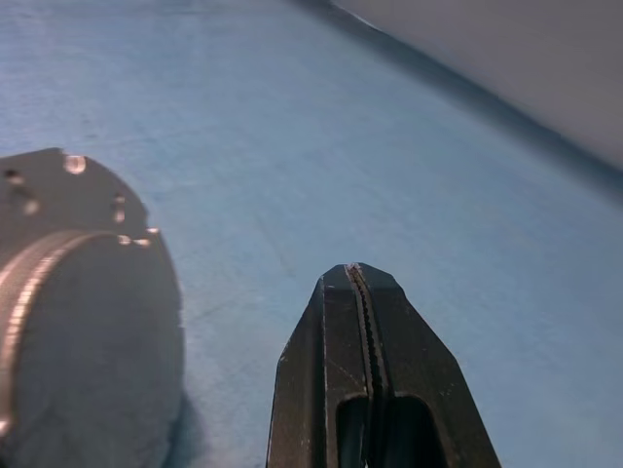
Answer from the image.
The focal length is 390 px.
(1) Kindly provide the distance between the spot at pixel (76, 133) and the spot at pixel (371, 235).
a. 11.8 centimetres b. 6.4 centimetres c. 22.0 centimetres
Solution: c. 22.0 centimetres
(2) Order the spot at pixel (326, 126) and the spot at pixel (371, 235) by distance to the camera: which is closest?
a. the spot at pixel (371, 235) b. the spot at pixel (326, 126)
Solution: a. the spot at pixel (371, 235)
(3) From where the camera sits, does the spot at pixel (226, 264) lie nearer than the spot at pixel (76, 133)?
a. No b. Yes
Solution: b. Yes
(4) Can you tell how far the spot at pixel (357, 369) is from the camera?
a. 1.3 centimetres b. 2.9 centimetres c. 6.3 centimetres
Solution: c. 6.3 centimetres
(5) Between the spot at pixel (221, 197) and the spot at pixel (331, 324), which is at greater depth?
a. the spot at pixel (221, 197) b. the spot at pixel (331, 324)
Solution: a. the spot at pixel (221, 197)
(6) Q: distance between the spot at pixel (221, 197) and the spot at pixel (226, 264)?
a. 2.9 centimetres b. 1.4 centimetres c. 11.4 centimetres d. 5.7 centimetres
Solution: d. 5.7 centimetres
